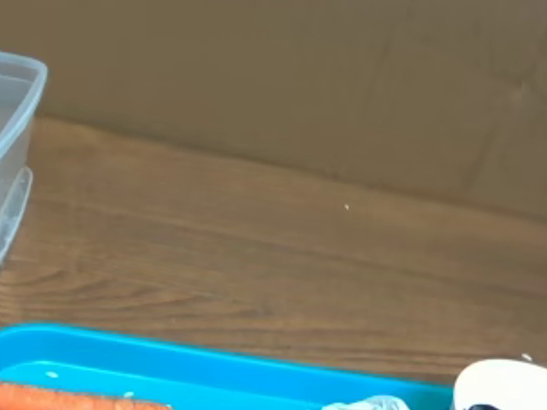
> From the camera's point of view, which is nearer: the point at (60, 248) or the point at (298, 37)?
Should be the point at (60, 248).
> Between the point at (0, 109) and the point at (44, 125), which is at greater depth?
The point at (44, 125) is the farther one.
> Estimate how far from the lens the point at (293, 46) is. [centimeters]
Roughly 58.2 centimetres from the viewpoint.
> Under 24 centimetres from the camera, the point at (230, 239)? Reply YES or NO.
NO.
